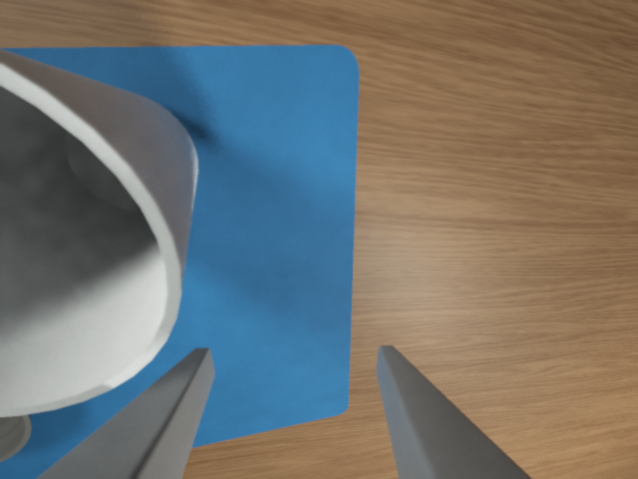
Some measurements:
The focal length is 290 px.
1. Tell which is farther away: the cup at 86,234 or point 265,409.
Point 265,409 is the more distant one.
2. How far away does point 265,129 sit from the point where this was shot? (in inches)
I'd say 6.0 inches.
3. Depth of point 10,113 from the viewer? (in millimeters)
About 100 millimeters from the camera.
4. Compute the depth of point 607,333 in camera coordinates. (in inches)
12.5 inches.
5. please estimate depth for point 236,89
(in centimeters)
Its depth is about 14.1 centimeters.
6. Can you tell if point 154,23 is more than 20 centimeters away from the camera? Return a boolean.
False
